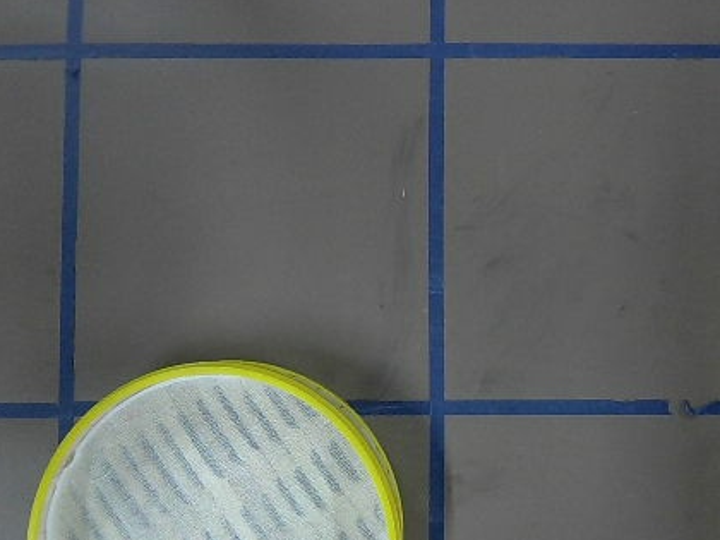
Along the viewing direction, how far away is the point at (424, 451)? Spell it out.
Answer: twenty inches
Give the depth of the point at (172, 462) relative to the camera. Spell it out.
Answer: twenty inches
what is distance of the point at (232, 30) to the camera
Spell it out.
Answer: twenty-two inches
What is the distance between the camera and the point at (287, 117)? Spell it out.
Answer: twenty-two inches
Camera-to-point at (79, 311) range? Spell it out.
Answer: twenty-two inches
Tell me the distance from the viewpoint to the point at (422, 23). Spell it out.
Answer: twenty-one inches
